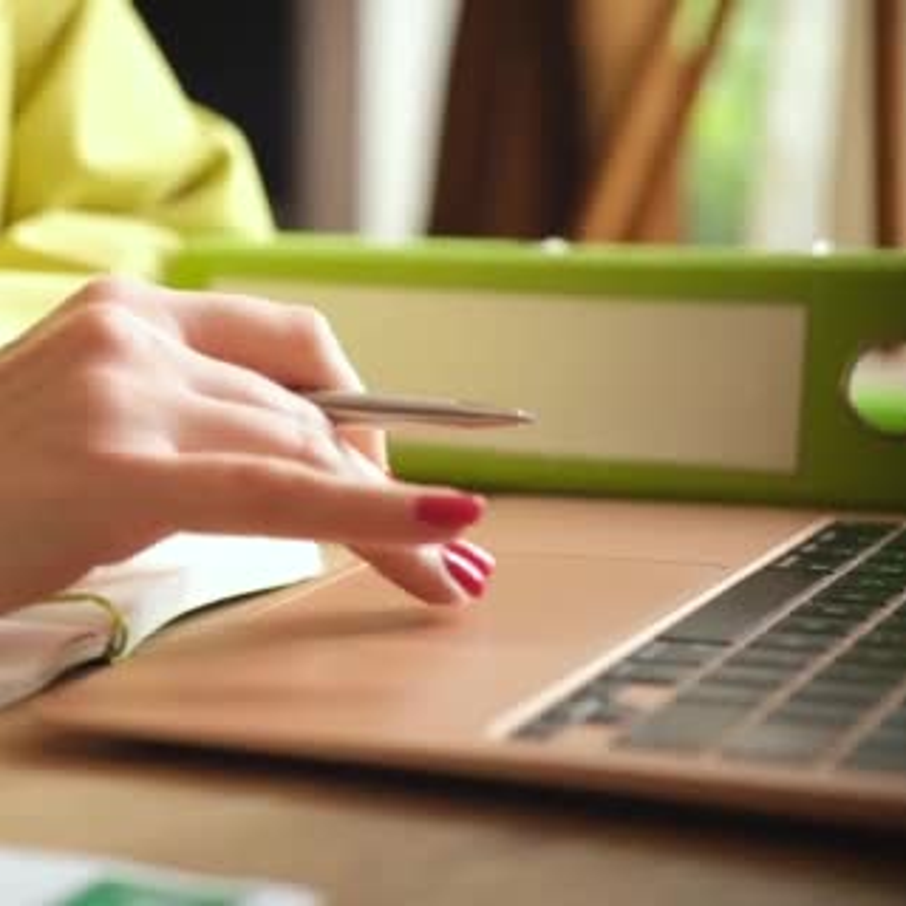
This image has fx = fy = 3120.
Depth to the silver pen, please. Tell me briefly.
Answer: Somewhere near 776 mm.
